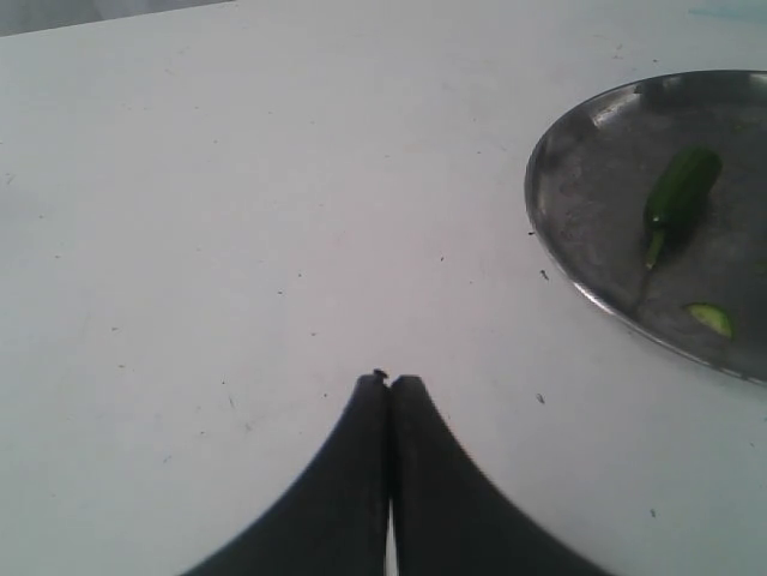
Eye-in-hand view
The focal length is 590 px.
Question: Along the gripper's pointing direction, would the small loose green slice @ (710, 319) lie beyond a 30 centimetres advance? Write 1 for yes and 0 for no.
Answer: 0

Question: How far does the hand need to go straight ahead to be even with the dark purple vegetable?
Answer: This photo doesn't show any dark purple vegetable.

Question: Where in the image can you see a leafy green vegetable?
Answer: I can't tell, because I don't see any leafy green vegetable.

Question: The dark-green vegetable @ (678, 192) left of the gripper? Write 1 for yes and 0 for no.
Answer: 0

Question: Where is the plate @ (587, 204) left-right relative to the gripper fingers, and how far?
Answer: Right: 12 centimetres.

